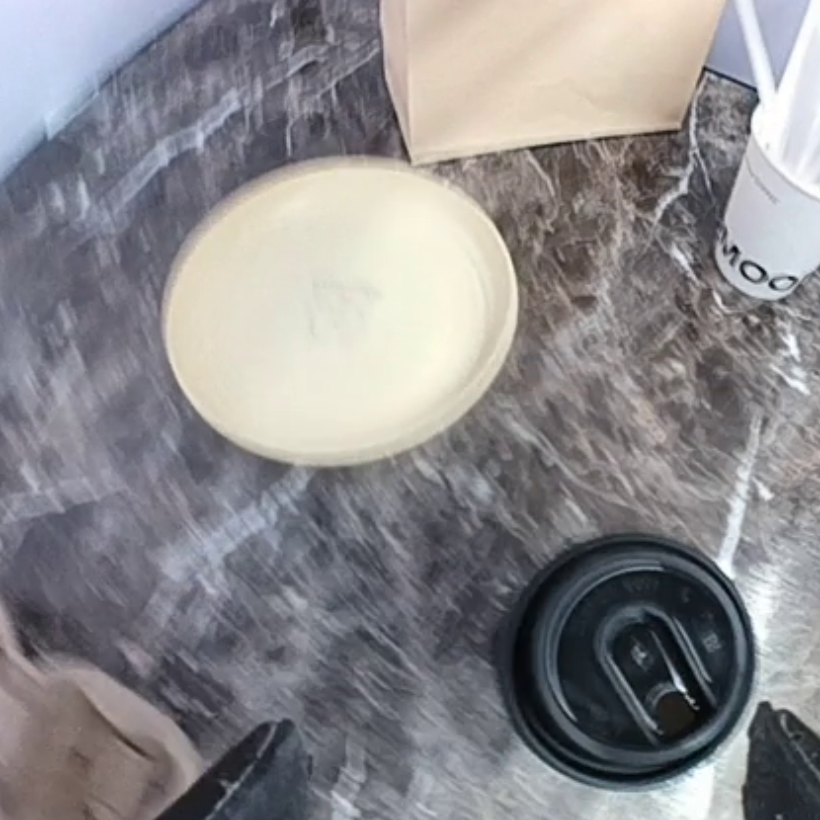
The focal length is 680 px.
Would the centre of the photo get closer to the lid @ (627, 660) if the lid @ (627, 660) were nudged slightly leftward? yes
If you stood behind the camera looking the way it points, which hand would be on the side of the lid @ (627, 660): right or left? right
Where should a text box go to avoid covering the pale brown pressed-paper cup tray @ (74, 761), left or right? right
